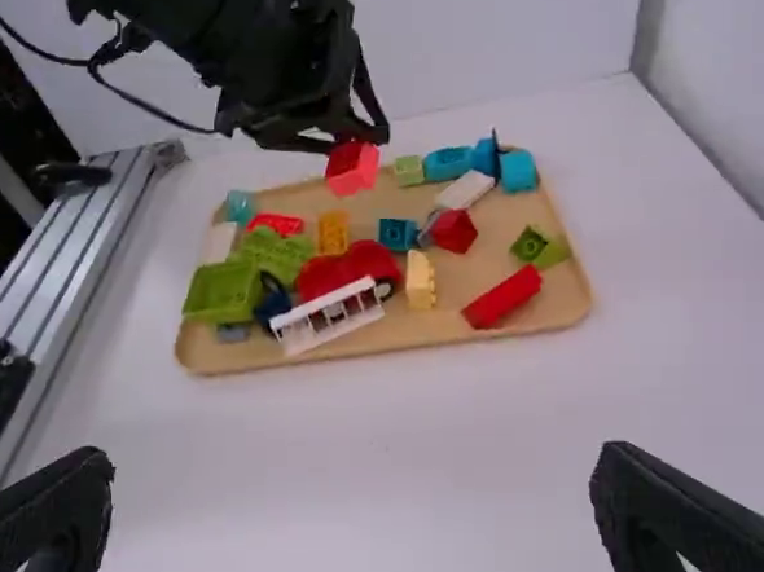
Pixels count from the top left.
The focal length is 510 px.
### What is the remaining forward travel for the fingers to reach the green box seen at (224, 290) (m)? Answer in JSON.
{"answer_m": 0.38}

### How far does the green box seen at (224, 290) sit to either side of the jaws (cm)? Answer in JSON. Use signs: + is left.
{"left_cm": 13}

